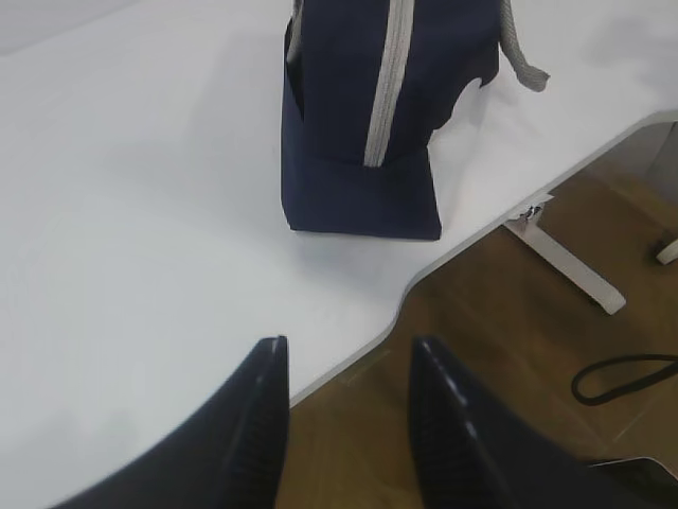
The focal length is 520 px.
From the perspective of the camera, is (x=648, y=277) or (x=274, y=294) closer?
(x=274, y=294)

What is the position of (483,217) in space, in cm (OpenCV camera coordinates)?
(12.7, -1.7, 46.1)

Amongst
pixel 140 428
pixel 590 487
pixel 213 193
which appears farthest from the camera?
pixel 213 193

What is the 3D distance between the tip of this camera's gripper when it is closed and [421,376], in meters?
0.021

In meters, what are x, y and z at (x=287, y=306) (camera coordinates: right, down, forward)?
(-0.042, 0.057, 0.424)

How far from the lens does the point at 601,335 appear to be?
1.161 m

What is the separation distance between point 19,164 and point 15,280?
150 mm

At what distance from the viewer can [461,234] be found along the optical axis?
451 mm

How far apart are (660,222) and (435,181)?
1.106 meters

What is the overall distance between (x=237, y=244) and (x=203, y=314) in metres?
0.071

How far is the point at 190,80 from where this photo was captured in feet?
2.014

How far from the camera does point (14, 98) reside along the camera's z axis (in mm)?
613

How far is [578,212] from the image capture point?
53.48 inches

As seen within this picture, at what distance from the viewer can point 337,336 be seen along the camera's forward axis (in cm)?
40.7

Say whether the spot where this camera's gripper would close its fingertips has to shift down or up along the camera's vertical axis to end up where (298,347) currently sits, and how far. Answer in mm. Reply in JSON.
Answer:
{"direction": "down", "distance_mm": 54}

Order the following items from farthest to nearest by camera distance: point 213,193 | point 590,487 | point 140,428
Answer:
point 213,193, point 140,428, point 590,487

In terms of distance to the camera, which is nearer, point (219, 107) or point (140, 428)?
point (140, 428)

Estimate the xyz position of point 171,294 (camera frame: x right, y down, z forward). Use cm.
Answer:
(-14.2, 4.8, 44.0)

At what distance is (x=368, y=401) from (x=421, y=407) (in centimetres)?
105.4

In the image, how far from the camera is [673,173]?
131.5 centimetres

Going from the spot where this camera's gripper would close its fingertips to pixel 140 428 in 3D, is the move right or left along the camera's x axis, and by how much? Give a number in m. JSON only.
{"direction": "left", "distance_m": 0.145}

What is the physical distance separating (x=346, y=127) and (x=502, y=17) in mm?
131

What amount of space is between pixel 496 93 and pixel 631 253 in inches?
36.31

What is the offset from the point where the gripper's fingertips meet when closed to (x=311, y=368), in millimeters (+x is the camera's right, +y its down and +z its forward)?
(-23, 68, 274)

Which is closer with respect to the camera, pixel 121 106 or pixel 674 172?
pixel 121 106

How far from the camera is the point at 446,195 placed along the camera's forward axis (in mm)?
477

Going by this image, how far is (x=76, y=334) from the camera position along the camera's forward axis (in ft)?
1.392
